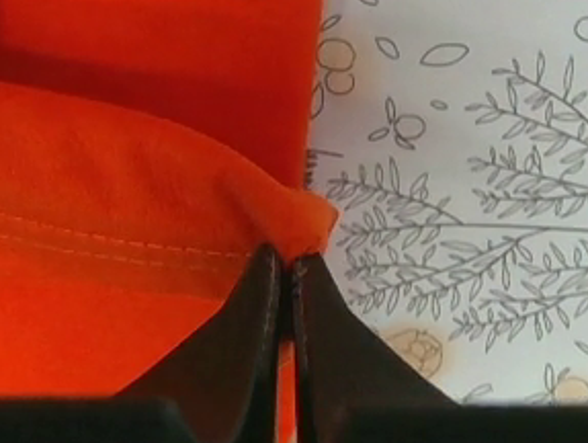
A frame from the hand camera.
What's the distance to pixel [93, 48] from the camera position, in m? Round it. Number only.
0.18

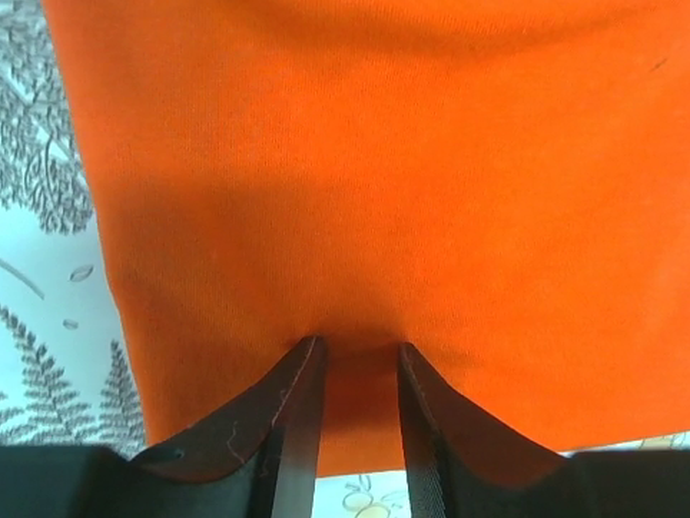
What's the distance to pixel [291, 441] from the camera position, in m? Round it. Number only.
0.09

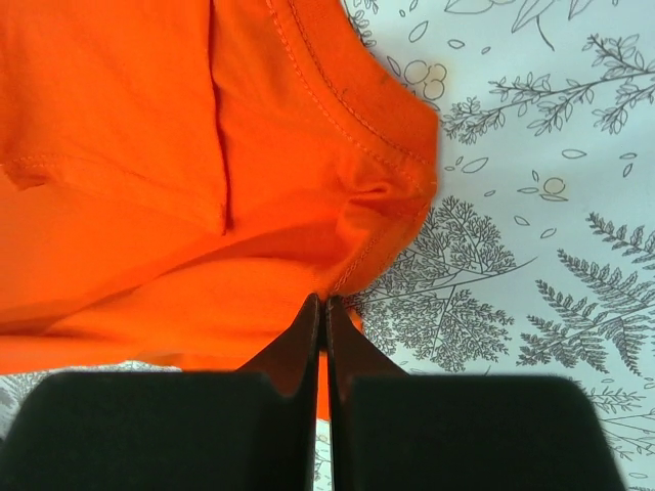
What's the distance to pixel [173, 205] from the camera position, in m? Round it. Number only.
0.23

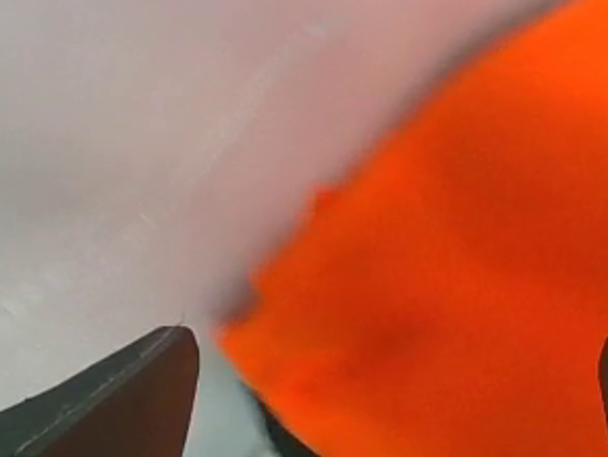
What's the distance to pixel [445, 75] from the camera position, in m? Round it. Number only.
0.21

